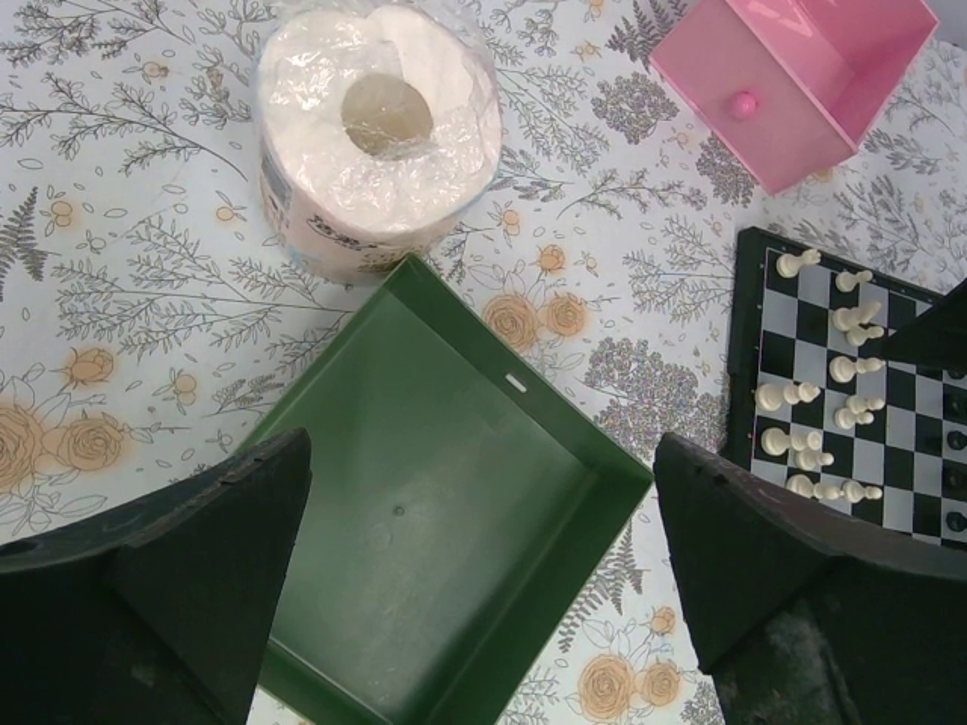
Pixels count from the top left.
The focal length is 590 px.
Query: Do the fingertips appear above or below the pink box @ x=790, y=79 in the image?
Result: In the image, the fingertips are below the pink box @ x=790, y=79.
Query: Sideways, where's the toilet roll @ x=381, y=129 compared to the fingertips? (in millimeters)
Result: Roughly 44 millimeters left for the toilet roll @ x=381, y=129.
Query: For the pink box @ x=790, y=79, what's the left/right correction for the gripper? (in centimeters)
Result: That's 20.4 centimeters right.
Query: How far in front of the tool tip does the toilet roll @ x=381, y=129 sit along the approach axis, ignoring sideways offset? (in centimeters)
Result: 16.1 centimeters ahead.
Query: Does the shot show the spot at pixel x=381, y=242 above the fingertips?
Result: Yes.
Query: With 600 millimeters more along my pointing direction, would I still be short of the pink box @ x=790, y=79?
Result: no
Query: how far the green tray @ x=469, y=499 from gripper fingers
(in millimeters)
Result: About 212 millimeters from the green tray @ x=469, y=499.
